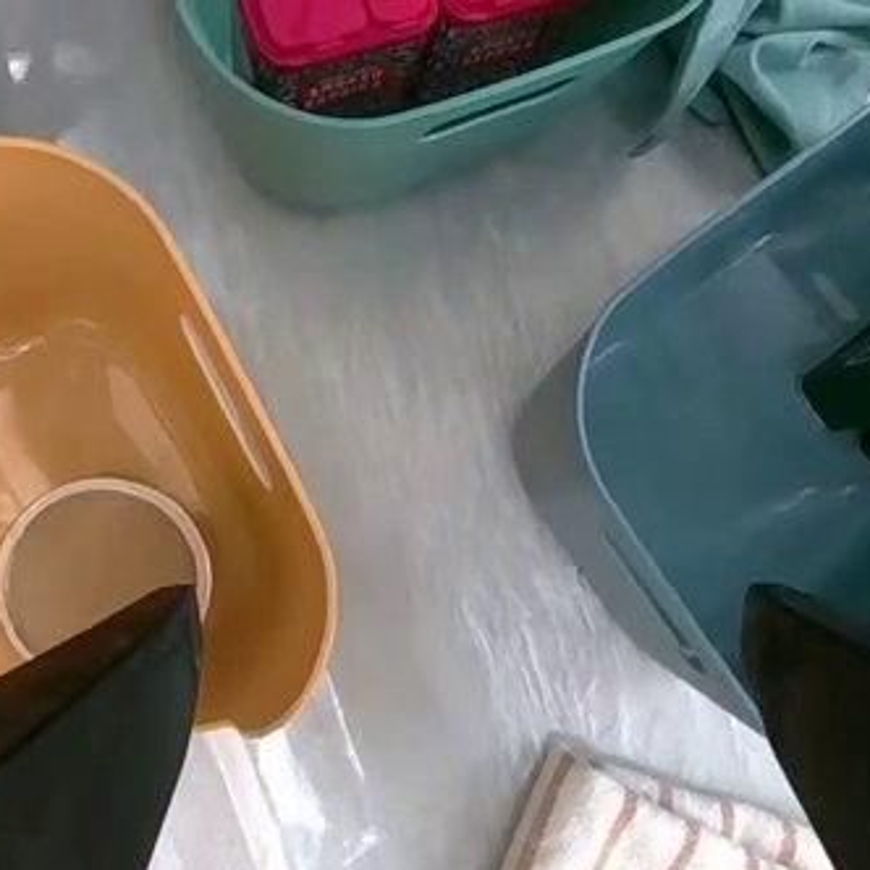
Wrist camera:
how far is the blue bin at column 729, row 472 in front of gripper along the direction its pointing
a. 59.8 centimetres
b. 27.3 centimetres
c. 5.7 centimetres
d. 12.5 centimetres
b
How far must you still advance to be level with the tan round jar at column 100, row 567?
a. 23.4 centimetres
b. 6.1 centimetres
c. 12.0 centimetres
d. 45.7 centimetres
c
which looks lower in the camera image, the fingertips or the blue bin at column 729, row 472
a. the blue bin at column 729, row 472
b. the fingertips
b
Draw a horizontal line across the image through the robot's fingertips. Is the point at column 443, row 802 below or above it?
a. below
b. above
a
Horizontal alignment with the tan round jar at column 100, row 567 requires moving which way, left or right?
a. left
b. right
a
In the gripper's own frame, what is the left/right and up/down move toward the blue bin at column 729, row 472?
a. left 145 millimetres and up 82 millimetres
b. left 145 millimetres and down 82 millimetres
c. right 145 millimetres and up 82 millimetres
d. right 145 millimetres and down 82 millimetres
d
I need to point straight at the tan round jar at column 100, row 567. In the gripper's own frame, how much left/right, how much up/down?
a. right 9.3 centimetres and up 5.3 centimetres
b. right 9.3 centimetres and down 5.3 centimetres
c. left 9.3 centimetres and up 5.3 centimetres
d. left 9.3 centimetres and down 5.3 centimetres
d
